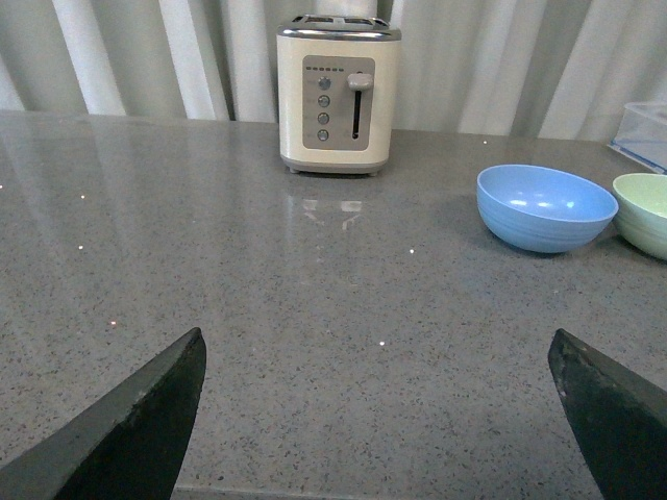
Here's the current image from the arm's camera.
- How much left-right adjustment before the fingers are lined up with the green bowl at x=640, y=221? Give it in mm.
- I need to move sideways to line up with the green bowl at x=640, y=221, and the move is 296 mm right.
- How far should I advance the hand so its fingertips are level with the green bowl at x=640, y=221? Give it in mm.
- Moving straight along its axis, the tool tip reaches the level of the green bowl at x=640, y=221 after 292 mm.
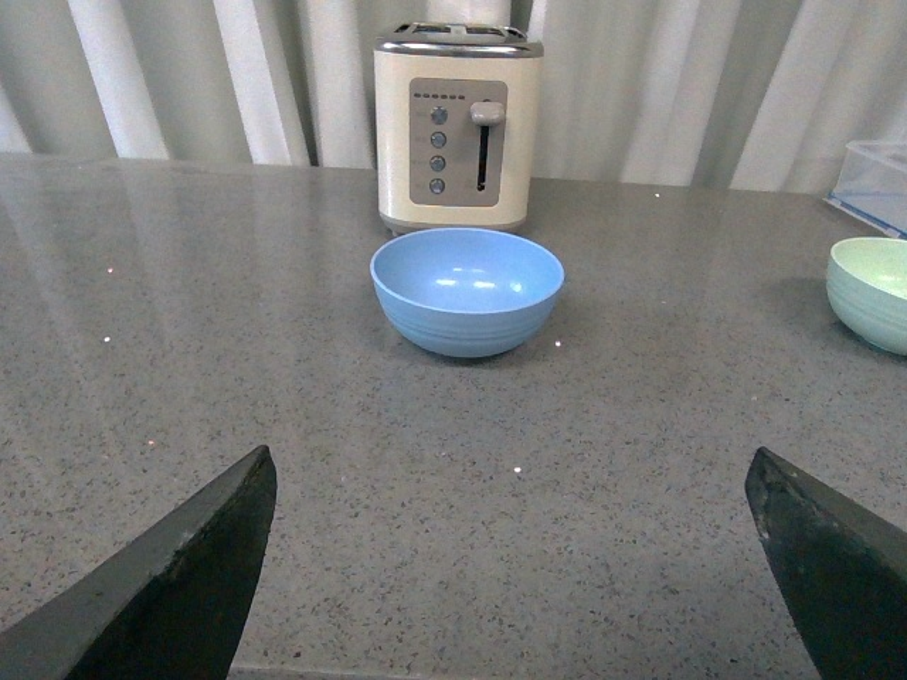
- How much left-right adjustment before the fingers are lined up with the green bowl at x=852, y=286? Give it in mm.
- I need to move sideways to line up with the green bowl at x=852, y=286, and the move is 289 mm right.
- How far should I advance the hand so its fingertips are level with the blue bowl at x=464, y=291? Give it in mm.
- Moving straight along its axis, the tool tip reaches the level of the blue bowl at x=464, y=291 after 340 mm.
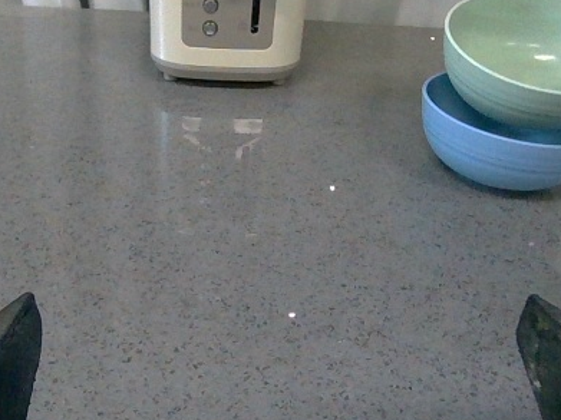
- How much left-right adjustment before the fingers are lined up with the blue bowl at x=494, y=154? Give it in mm.
- I need to move sideways to line up with the blue bowl at x=494, y=154, and the move is 174 mm right.
- How far should I advance the hand so its fingertips are level with the blue bowl at x=494, y=154? Give it in mm.
- Moving straight along its axis, the tool tip reaches the level of the blue bowl at x=494, y=154 after 265 mm.
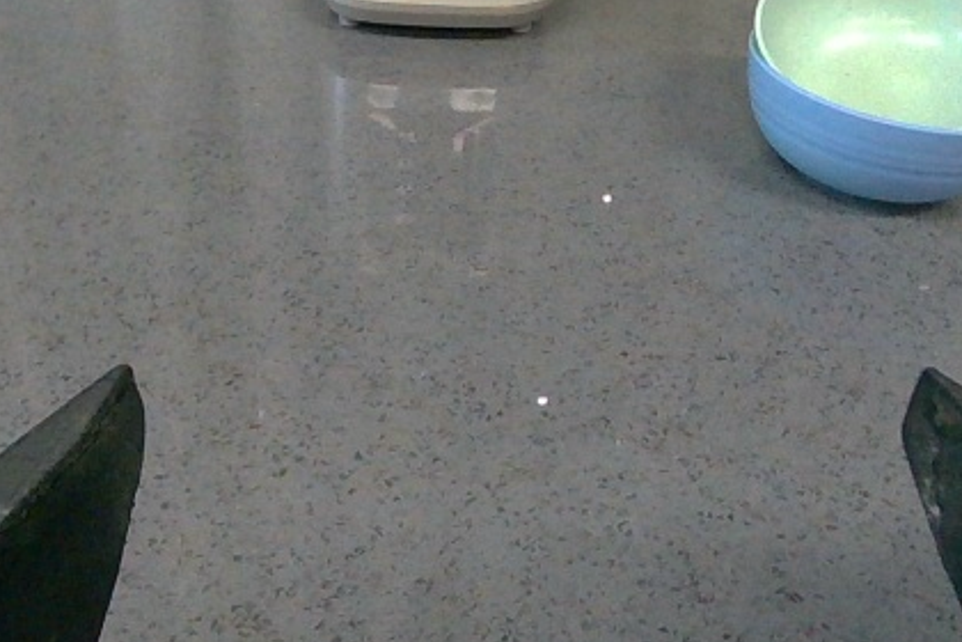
- How much left-right adjustment before the fingers are lined up with the green bowl at x=921, y=28? Give it in mm.
- I need to move sideways to line up with the green bowl at x=921, y=28, and the move is 242 mm right.
- How far should I advance the hand so its fingertips are level with the green bowl at x=921, y=28? Give it in mm.
- Moving straight along its axis, the tool tip reaches the level of the green bowl at x=921, y=28 after 368 mm.
